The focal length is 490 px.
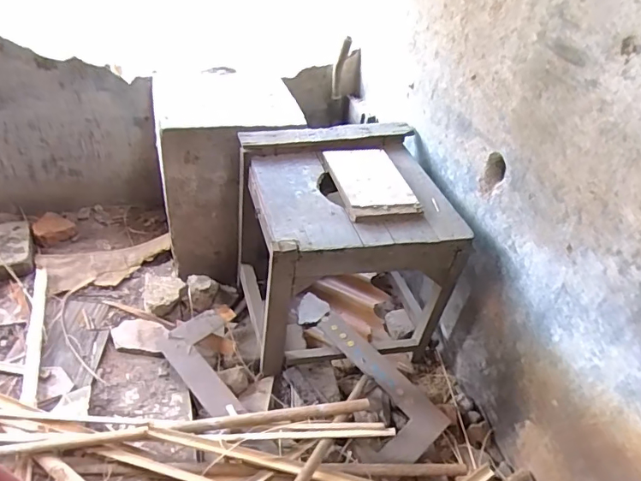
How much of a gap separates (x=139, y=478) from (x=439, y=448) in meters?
0.62

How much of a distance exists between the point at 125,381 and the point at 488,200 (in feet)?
2.93

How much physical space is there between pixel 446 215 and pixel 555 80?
33.0cm

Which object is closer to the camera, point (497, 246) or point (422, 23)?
point (497, 246)

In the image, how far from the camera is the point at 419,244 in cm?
96.3

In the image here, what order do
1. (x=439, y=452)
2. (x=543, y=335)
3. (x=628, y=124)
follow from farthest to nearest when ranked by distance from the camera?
(x=439, y=452)
(x=543, y=335)
(x=628, y=124)

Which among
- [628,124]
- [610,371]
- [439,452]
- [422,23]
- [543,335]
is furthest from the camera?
[422,23]

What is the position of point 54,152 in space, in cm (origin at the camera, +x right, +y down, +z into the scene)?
(-78.0, -25.7, 142.4)

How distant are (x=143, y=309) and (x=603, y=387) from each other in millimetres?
1032

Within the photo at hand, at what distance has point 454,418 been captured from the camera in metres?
1.10

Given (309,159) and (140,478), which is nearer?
(140,478)

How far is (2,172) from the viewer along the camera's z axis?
139.9 centimetres

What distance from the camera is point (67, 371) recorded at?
109.8 cm

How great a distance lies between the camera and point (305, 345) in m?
1.23

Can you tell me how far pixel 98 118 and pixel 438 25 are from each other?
0.98m

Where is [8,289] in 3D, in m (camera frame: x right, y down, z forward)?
(-0.797, 0.126, 1.243)

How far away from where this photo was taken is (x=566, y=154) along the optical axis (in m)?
0.81

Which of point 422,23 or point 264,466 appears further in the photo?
point 422,23

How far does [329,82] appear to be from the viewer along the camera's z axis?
1579 mm

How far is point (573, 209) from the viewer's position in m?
0.81

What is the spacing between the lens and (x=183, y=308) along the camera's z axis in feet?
4.24

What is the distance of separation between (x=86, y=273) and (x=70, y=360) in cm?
29.3

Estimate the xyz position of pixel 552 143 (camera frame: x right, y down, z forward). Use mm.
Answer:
(402, -168, 841)
